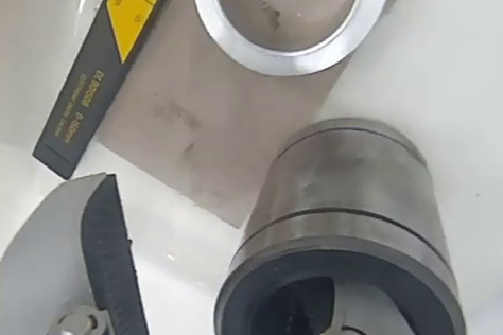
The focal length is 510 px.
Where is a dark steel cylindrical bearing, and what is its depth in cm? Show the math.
Location: (345, 203)
Edge pixels: (228, 276), (447, 252)
Span in the image = √((447 - 228)² + (276 - 252)²) = 220 px
Actual span ≈ 5.0 cm
Distance = focal length · actual span / span in the image = 510 · 5.0 / 220 = 11.6 cm
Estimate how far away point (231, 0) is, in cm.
14.1
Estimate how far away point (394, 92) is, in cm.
14.4
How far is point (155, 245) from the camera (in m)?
0.19
